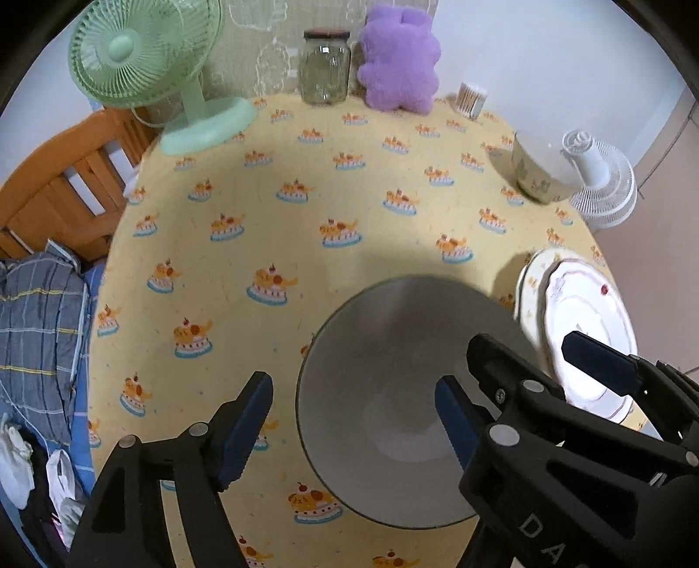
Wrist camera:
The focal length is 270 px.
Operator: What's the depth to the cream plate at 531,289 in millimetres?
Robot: 196 millimeters
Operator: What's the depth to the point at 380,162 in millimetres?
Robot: 300 millimeters
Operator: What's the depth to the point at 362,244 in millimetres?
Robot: 246 millimeters
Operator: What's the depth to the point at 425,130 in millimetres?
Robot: 350 millimeters
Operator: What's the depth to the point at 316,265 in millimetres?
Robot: 233 millimeters
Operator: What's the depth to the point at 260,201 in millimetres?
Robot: 259 millimeters
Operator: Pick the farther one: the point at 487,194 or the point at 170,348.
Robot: the point at 487,194
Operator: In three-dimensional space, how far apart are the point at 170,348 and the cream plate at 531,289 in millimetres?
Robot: 316 millimeters
